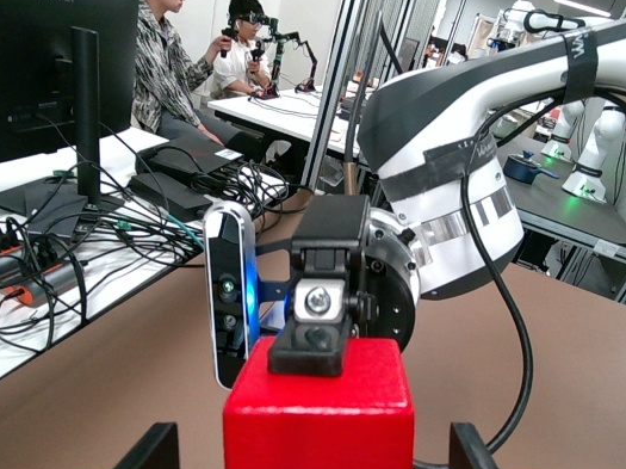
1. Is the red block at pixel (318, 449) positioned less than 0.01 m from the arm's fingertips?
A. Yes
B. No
B.
